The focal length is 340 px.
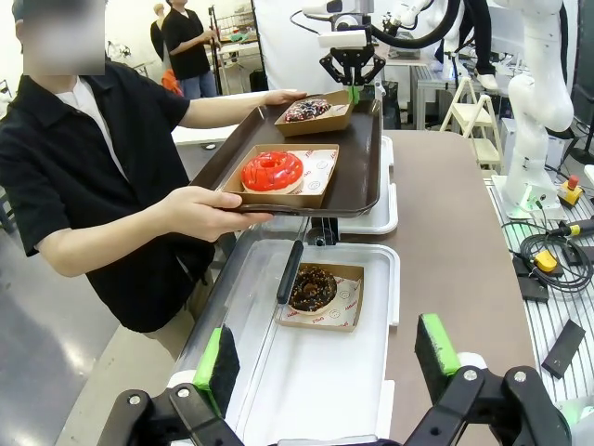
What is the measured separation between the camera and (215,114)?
0.73 meters

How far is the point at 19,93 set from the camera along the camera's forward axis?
1.266ft

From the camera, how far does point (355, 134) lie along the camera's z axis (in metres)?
0.59

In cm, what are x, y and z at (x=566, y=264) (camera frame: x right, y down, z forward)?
(74.2, 10.1, 70.8)

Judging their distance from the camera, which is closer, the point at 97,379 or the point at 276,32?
the point at 97,379

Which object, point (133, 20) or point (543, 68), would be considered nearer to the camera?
point (543, 68)

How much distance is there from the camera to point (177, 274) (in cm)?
69.8

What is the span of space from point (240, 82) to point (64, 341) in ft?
10.98

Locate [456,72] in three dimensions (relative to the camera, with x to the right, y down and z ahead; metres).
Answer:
(1.066, -1.034, 1.904)

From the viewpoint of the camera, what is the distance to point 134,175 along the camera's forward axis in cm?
57.0

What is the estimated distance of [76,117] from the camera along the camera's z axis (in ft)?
1.51

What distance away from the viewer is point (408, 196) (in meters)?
0.79

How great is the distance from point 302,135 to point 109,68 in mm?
406

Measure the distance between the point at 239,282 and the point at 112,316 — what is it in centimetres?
152.5

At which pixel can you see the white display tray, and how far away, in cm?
[305, 381], 46.6 cm

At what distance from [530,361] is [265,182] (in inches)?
19.93

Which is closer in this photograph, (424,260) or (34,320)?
(424,260)

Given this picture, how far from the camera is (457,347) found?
1.568 feet
